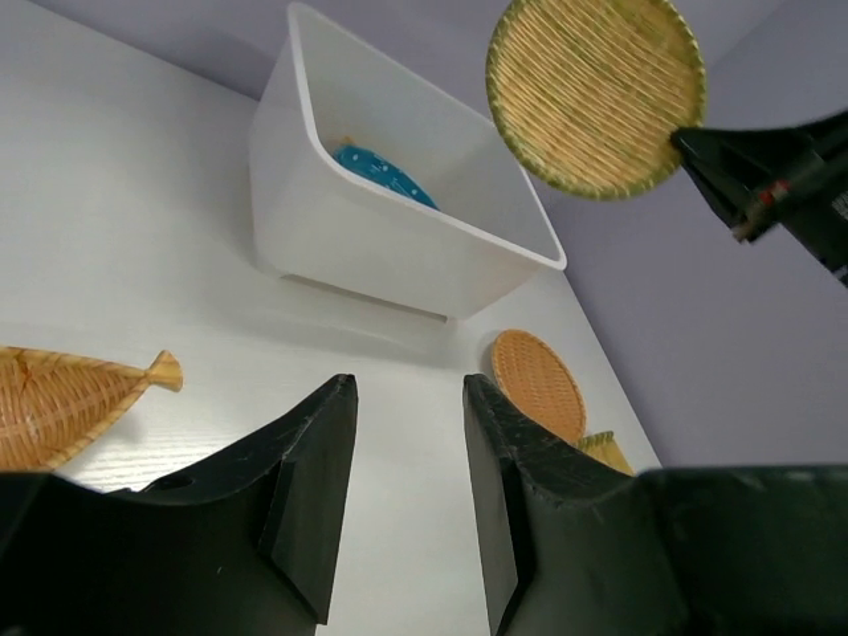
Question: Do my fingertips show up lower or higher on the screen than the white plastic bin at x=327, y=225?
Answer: lower

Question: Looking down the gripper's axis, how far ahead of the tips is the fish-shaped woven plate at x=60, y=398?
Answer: 8.9 centimetres

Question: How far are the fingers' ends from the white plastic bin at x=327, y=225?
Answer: 34.8 centimetres

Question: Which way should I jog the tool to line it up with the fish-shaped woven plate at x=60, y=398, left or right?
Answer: left

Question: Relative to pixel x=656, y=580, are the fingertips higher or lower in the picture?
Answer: higher

